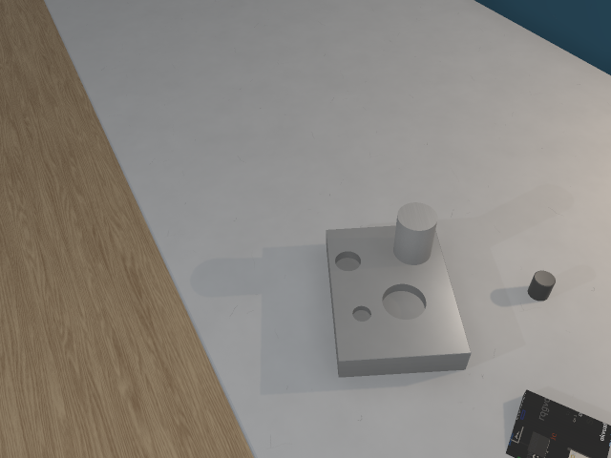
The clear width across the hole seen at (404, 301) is 5.0 cm.
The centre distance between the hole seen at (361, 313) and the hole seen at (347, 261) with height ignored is 7.8 cm.
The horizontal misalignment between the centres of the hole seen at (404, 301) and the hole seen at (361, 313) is 5.2 cm.
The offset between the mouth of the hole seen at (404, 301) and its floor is 1.4 cm.
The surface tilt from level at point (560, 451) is 12°.
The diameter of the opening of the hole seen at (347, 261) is 3.2 cm.
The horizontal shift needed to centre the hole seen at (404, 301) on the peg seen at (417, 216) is 7.8 cm.
